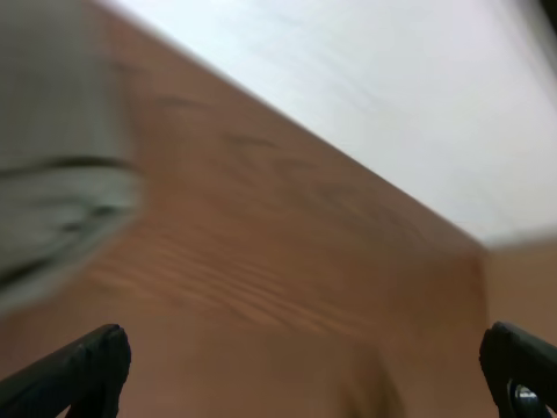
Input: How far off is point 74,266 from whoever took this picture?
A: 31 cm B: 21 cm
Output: A
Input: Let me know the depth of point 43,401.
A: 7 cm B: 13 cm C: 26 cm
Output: A
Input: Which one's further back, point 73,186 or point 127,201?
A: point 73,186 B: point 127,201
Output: B
